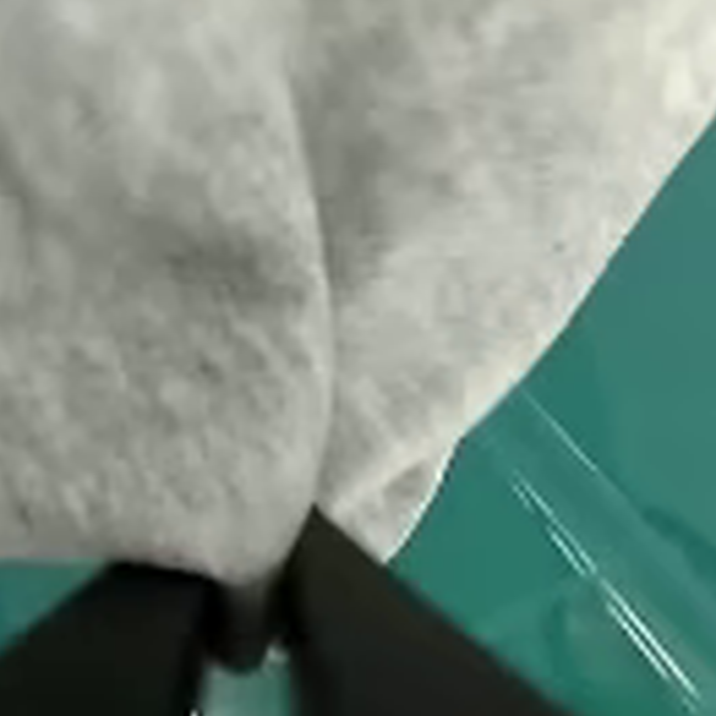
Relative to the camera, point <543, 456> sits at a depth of 11.0 in.
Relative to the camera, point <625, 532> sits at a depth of 11.8 in.
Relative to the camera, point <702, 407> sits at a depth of 11.3 in.
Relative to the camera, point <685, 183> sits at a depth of 10.1 in.
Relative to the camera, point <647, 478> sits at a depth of 11.5 in.
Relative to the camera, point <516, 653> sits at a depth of 12.1 in.
